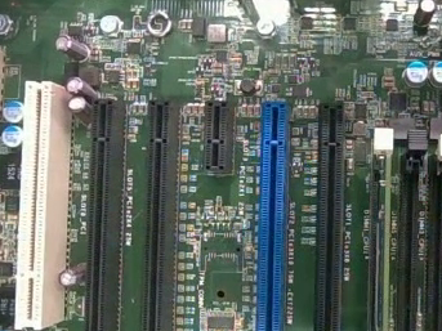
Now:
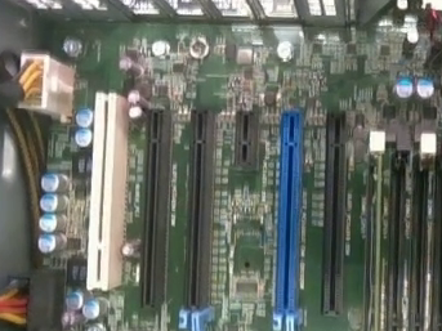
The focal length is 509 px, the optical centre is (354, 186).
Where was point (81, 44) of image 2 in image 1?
[12, 19]
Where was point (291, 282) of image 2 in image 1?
[276, 315]
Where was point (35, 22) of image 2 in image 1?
out of view
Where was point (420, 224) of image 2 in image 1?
[438, 242]
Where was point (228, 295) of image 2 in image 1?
out of view
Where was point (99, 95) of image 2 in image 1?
[30, 83]
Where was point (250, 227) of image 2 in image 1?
[224, 247]
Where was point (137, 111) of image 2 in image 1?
[79, 102]
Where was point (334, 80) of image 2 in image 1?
[328, 62]
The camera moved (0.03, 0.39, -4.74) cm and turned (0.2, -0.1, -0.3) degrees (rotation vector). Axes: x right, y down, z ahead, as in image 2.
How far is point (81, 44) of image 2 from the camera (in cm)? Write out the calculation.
Same point in image 1: (12, 19)
Lens distortion: too large to triangulate
Depth by eye ~ 23.7 cm
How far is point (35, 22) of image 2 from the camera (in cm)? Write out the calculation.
Same point in image 1: out of view, so can't triangulate
Depth by eye ~ 23.2 cm
